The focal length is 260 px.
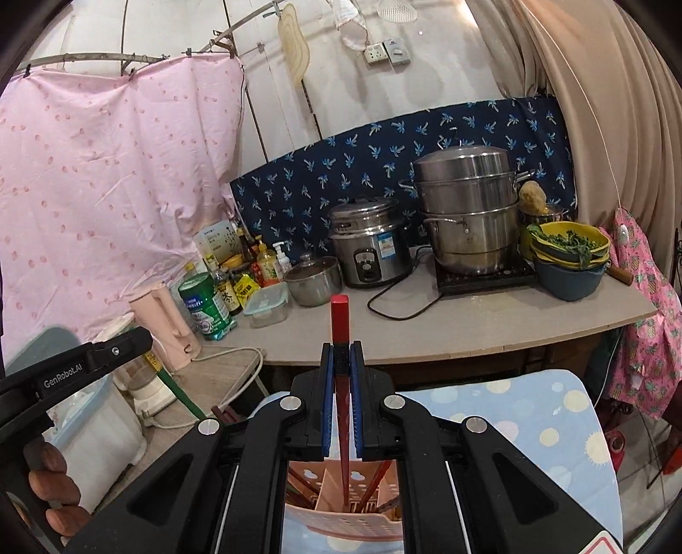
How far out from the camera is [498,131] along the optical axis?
72.2 centimetres

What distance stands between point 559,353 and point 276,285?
0.94 meters

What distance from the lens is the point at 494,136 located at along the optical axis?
29.06 inches

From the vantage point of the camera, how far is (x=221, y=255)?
41.36 inches

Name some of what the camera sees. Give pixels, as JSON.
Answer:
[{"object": "red chopstick", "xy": [341, 384]}]

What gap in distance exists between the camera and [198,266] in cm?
97.4

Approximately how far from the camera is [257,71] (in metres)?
0.91

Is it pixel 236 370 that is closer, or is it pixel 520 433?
pixel 520 433

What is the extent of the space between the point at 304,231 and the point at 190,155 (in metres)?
0.62

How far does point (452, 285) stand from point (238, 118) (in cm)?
118.5

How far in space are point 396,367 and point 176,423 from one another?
0.53m

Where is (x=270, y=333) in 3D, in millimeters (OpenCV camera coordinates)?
(-217, 143, 767)

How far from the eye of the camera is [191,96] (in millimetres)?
749

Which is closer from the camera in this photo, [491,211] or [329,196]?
[491,211]

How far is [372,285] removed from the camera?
836mm

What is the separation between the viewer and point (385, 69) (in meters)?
0.81

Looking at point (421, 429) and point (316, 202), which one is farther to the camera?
point (316, 202)

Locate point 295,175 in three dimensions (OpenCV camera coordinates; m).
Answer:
(-0.199, -0.461, 1.022)
